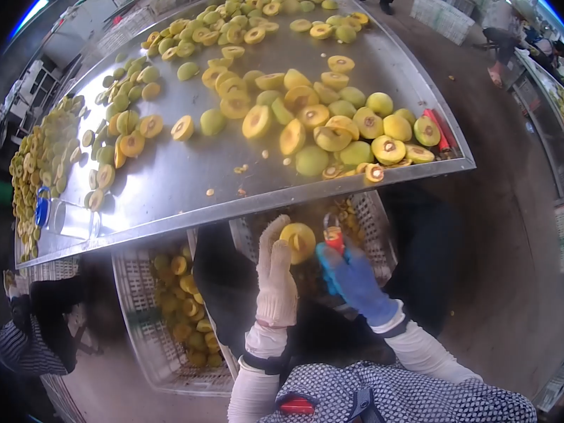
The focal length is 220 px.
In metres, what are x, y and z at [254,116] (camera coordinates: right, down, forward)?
(-0.056, -0.187, 0.398)

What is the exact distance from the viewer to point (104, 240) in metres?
0.369

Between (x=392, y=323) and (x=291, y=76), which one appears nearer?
(x=392, y=323)

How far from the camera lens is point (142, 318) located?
574mm

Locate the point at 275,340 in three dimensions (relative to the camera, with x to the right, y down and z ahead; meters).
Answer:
(-0.013, 0.200, 0.295)

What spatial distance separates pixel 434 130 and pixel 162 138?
24.77 inches

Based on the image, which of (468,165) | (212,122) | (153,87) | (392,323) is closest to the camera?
(392,323)

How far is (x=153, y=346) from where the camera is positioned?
1.787 ft

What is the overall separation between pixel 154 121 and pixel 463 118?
1470 millimetres

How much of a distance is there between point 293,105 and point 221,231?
0.318 metres

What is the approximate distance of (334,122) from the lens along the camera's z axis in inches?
13.49

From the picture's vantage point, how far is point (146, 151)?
0.468 m

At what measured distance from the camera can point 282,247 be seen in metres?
0.297

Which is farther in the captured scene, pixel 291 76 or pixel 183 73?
pixel 183 73

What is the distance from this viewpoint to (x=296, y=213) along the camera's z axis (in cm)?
75.4

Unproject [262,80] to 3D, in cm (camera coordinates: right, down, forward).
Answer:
(-4.6, -28.6, 41.0)

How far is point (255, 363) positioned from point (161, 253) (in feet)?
2.006

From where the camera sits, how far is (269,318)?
0.956 ft

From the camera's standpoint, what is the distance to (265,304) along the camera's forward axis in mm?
299

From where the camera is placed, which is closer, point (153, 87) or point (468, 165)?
point (468, 165)

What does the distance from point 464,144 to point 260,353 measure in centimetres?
55.1

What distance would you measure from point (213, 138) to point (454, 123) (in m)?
0.530

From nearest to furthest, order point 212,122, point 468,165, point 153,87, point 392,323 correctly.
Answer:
point 392,323 < point 468,165 < point 212,122 < point 153,87
